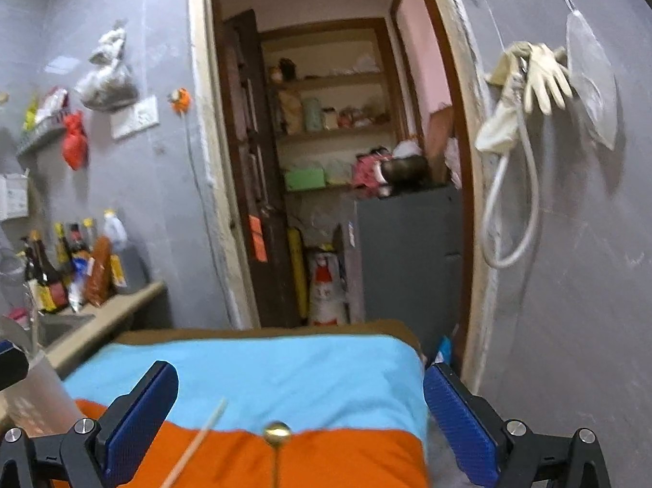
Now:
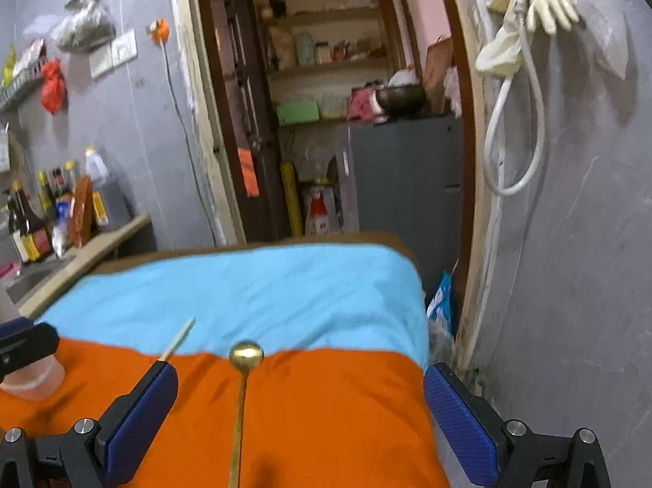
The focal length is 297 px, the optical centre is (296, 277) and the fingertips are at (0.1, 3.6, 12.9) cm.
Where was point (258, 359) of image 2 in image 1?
[288, 438]
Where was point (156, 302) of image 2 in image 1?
[188, 380]
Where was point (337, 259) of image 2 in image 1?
[350, 349]
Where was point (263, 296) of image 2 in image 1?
[287, 382]
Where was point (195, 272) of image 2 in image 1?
[222, 355]
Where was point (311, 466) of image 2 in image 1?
out of view
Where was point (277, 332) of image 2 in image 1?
[302, 414]
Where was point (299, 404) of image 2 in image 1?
[324, 474]
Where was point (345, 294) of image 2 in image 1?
[358, 382]
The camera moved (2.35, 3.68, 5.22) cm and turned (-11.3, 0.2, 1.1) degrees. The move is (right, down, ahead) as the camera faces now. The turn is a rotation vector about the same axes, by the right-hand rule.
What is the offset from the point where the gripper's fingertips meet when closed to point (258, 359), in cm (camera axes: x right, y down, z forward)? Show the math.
Same point in image 1: (288, 438)
Lens distortion: large, but it mostly cancels out here
Corrected for the turn = (288, 438) rotated by (11.3, -0.2, -1.1) degrees = (290, 369)
Shift in x = 290 - 258 = 32 px
Pixels from centre = 290 - 296 = -6 px
Depth = (focal length · move right - pixels from centre · move ahead) / shift = (297 · 2.35 - (-6) · 5.22) / 32 = (697.95 - (-31.32)) / 32 = 729.27 / 32 = 22.8 cm
Right of the camera ≈ -3.0 cm
Down from the camera ≈ 6.5 cm
From the fingertips = (right, down, depth) - fingertips = (-3.0, 6.5, 22.8) - (0.1, 3.6, 12.9) = (-3.1, 2.9, 9.9) cm
Between the fingers? no
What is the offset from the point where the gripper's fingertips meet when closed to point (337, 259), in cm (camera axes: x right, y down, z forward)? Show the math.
Same point in image 1: (350, 349)
Lens distortion: too large to triangulate
Depth ≈ 32.2 cm
Right of the camera = (x - centre x) · depth / focal length = (337 - 296) · 32.2 / 297 = 4.4 cm
Down from the camera = (y - centre y) · depth / focal length = (259 - 277) · 32.2 / 297 = -2.0 cm
From the fingertips = (right, down, depth) - fingertips = (4.4, -2.0, 32.2) - (0.1, 3.6, 12.9) = (4.3, -5.6, 19.3) cm
Between the fingers? no
